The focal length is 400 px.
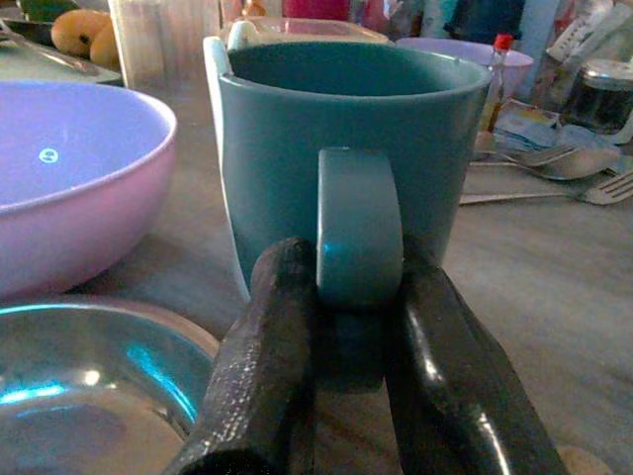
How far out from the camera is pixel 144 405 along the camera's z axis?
0.420 feet

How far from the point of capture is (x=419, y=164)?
8.7 centimetres

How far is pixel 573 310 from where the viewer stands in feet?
0.586

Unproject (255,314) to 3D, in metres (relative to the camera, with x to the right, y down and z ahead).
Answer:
(-0.010, 0.013, 0.064)

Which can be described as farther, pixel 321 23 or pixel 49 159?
pixel 321 23

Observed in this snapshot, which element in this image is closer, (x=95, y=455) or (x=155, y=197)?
(x=95, y=455)

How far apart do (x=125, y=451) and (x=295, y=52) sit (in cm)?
14.2

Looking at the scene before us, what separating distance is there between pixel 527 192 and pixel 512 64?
0.555 feet

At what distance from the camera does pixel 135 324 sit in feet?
0.429

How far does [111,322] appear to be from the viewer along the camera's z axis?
132 mm

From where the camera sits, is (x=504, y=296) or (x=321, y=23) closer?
(x=504, y=296)

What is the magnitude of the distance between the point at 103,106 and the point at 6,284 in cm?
11.8

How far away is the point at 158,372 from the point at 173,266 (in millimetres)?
71

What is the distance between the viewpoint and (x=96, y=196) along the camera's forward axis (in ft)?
0.451

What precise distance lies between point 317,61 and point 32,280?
0.421 ft

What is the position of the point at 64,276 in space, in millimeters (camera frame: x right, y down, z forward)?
(-93, 16, 148)

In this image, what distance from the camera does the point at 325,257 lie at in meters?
0.067

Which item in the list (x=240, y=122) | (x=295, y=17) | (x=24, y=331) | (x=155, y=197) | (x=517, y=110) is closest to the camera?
(x=240, y=122)

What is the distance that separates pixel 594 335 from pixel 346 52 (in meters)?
0.153

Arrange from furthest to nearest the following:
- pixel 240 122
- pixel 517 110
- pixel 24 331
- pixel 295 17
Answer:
pixel 295 17 → pixel 517 110 → pixel 24 331 → pixel 240 122

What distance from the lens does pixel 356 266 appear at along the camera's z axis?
0.214 ft

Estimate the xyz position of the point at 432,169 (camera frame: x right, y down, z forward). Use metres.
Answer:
(0.026, -0.014, 0.090)

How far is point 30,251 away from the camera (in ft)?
0.430
